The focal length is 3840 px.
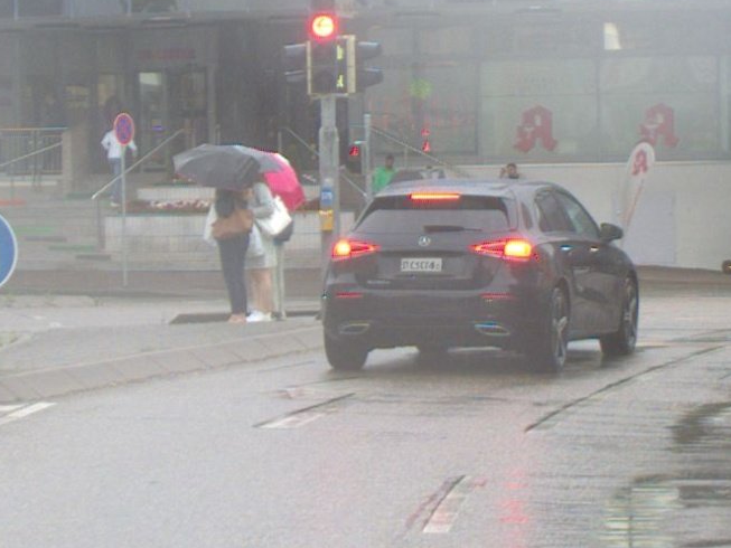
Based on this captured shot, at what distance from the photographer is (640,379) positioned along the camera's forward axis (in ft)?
90.9

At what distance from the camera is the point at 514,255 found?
28.2 meters

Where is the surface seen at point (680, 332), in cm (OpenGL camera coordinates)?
(280, -52, -3436)

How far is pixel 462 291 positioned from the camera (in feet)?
93.2

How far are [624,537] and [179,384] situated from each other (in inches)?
407

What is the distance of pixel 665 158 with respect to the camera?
246 feet

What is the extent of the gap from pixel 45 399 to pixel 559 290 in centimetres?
492

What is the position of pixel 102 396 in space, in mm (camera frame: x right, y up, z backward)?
(-1764, -816, -25688)

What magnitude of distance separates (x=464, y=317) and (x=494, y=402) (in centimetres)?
309

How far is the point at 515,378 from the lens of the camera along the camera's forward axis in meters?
27.6

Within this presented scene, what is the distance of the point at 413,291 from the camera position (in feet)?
93.2

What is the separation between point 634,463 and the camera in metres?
20.7

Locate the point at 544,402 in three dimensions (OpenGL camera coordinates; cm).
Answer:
(118, -84, -2541)

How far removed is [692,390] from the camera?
26.6 meters

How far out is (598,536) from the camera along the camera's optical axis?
16777mm
